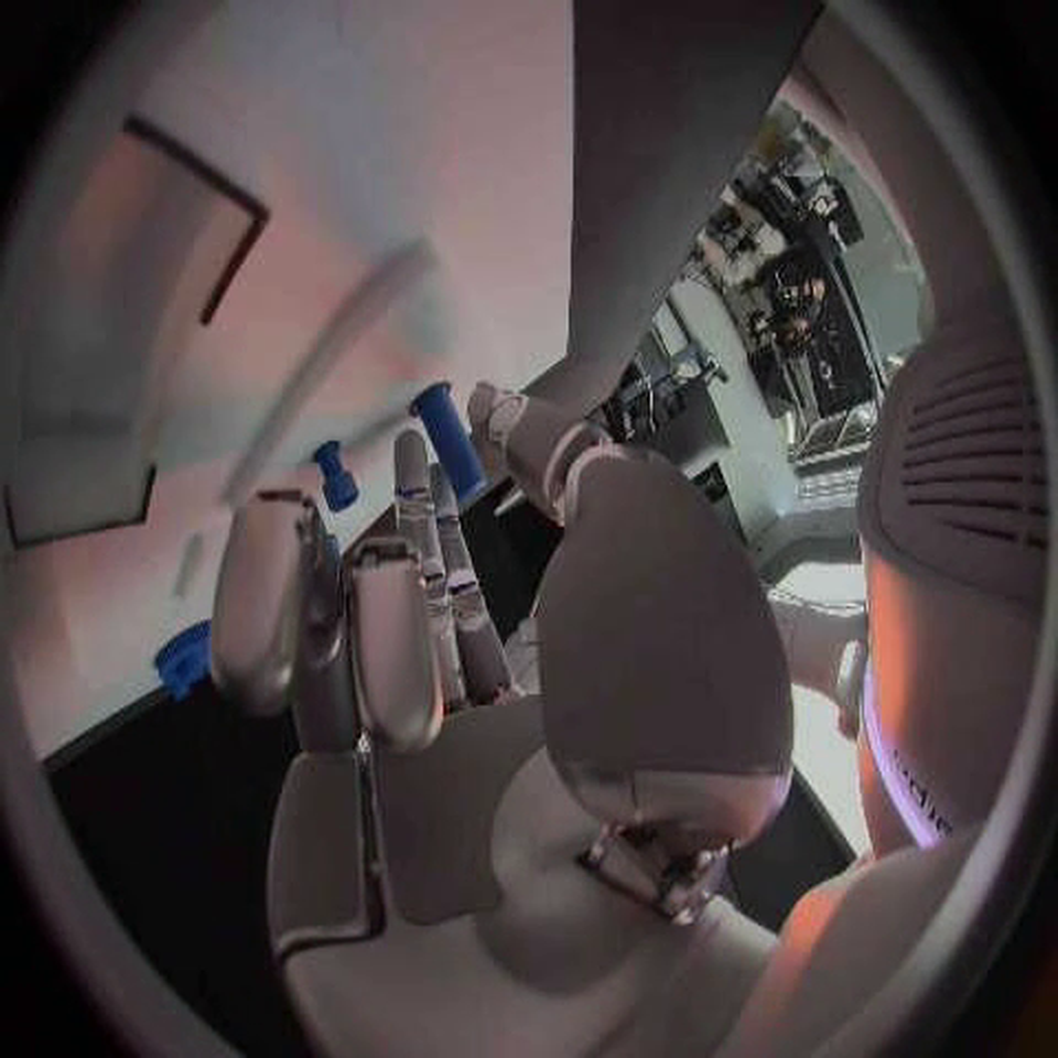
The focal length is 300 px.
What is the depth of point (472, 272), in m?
0.090
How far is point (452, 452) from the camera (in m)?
0.122
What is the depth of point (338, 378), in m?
0.084
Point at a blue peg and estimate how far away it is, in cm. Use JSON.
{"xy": [450, 441], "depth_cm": 12.2}
